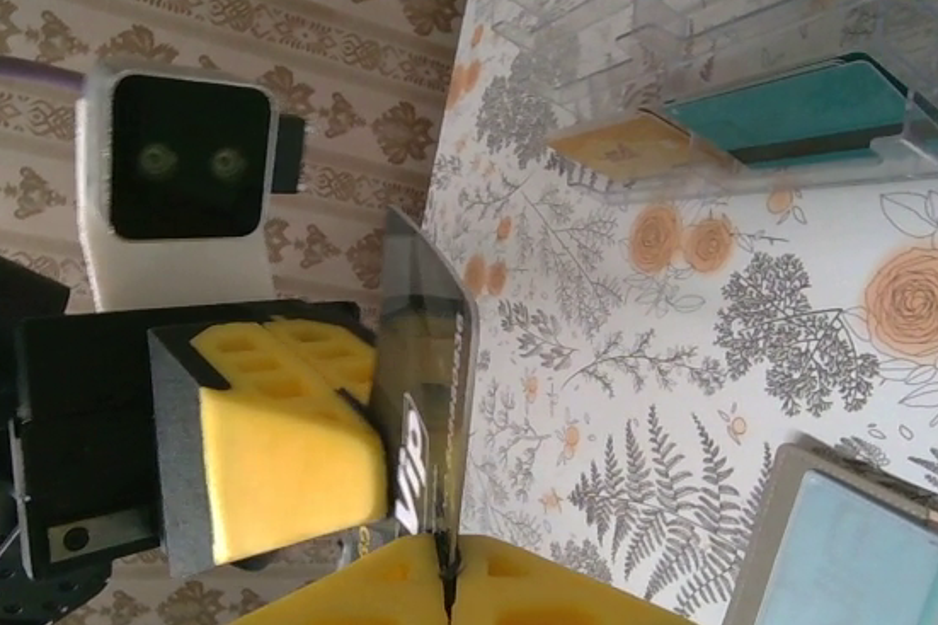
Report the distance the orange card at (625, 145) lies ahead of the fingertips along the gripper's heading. The orange card at (625, 145) is 27.7 cm ahead.
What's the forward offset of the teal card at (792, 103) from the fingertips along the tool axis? Something like 18.4 cm.
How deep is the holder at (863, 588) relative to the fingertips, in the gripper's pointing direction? 9.7 cm forward.
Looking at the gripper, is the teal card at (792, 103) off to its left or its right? My answer: right.
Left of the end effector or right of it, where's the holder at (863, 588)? My answer: right.
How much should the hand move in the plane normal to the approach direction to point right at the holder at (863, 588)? Shift 14.8 cm to the right and 11.2 cm down.
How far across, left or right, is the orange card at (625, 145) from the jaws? Probably 9.7 cm to the right.
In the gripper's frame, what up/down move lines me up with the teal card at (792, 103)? You'd move 3.9 cm up.
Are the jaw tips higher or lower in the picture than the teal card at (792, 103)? The jaw tips are lower in the picture.
